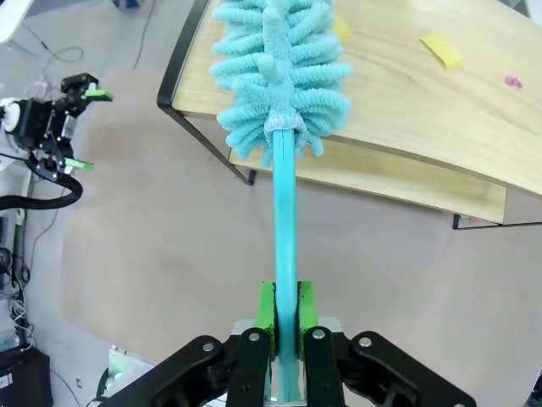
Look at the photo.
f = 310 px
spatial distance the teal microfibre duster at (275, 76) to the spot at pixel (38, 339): 91.8 inches.
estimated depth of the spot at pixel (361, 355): 3.7 inches.
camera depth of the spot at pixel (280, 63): 4.9 inches.
